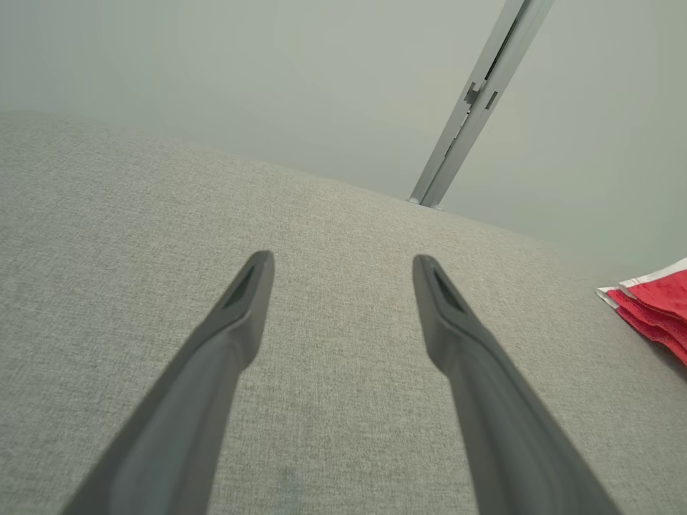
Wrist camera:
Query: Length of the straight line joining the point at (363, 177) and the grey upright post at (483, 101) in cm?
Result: 26.0 centimeters.
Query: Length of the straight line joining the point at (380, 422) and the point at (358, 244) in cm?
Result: 15.5 centimeters.
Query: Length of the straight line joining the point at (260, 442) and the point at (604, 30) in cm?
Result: 76.8 centimeters.
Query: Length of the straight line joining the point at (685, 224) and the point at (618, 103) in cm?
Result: 40.7 centimeters.
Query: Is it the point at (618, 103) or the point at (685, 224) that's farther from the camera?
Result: The point at (685, 224).
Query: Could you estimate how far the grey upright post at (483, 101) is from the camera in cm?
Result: 63.7 centimeters.
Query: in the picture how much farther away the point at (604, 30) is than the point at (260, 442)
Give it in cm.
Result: 39.7 centimeters.
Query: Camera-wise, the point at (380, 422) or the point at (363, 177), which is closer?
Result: The point at (380, 422).
